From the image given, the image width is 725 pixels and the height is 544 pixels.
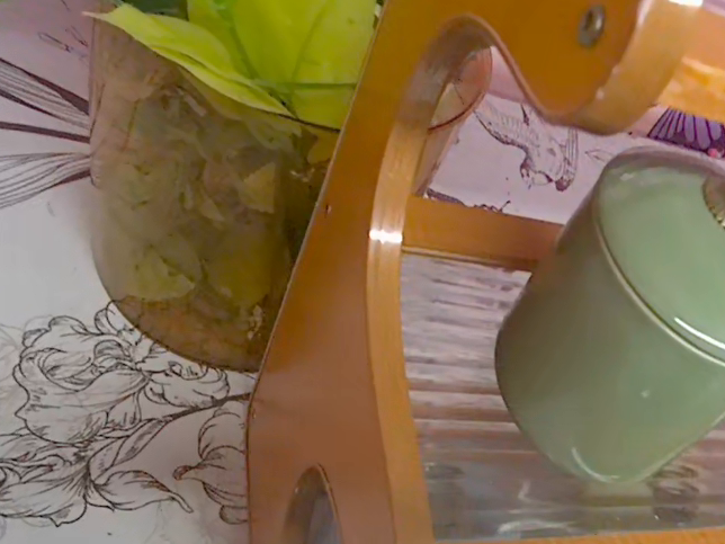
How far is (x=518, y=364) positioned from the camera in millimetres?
229

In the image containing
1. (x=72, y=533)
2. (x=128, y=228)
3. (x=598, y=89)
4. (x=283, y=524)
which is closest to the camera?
(x=598, y=89)

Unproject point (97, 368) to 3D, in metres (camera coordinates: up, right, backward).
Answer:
(-0.045, -0.119, -0.386)

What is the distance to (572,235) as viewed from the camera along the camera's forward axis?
209 mm

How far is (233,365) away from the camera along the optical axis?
0.40 meters

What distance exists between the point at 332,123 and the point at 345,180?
0.04 metres

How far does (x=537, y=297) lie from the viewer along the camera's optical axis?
0.730ft

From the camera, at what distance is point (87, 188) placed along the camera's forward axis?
1.476 ft

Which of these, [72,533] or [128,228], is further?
[128,228]

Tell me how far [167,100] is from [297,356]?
0.356 ft

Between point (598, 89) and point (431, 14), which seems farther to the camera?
point (431, 14)

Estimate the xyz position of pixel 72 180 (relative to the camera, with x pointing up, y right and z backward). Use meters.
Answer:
(0.041, -0.146, -0.450)

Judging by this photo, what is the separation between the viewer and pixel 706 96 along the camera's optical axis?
0.399 ft

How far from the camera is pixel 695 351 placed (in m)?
0.18

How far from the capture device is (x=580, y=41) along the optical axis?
12.5 centimetres

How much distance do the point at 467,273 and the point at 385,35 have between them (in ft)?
0.30

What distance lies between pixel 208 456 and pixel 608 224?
24.3 centimetres

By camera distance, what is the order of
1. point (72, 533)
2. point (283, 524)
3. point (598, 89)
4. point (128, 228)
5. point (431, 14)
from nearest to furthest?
point (598, 89), point (431, 14), point (283, 524), point (72, 533), point (128, 228)

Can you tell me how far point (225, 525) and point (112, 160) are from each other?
0.512 feet

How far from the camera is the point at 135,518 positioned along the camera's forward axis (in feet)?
1.14

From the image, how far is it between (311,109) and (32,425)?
0.19 m

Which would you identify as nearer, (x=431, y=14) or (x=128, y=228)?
(x=431, y=14)

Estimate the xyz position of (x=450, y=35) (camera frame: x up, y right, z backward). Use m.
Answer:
(0.051, 0.022, -0.185)
